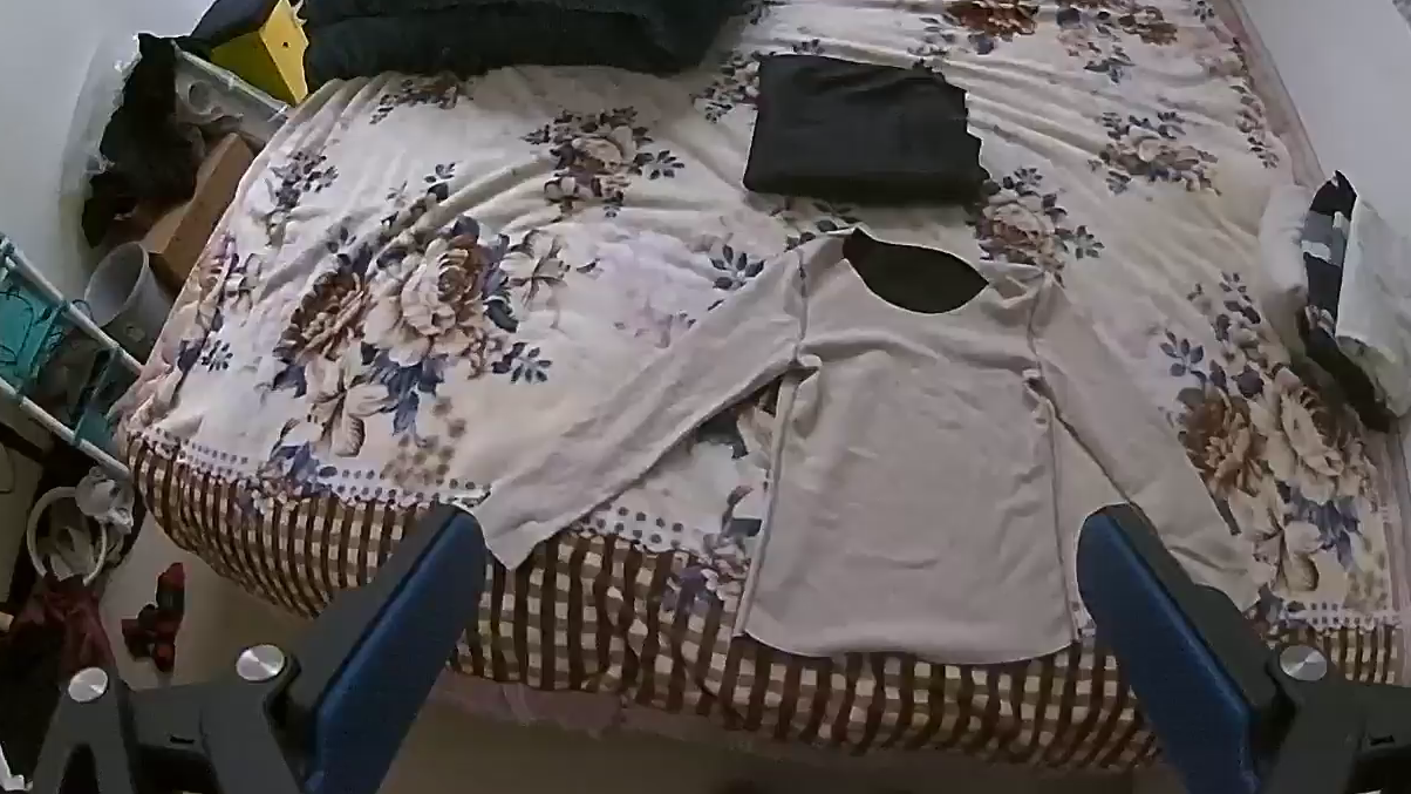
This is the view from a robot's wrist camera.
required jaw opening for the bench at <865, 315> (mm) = no bench visible
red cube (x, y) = red cube not found
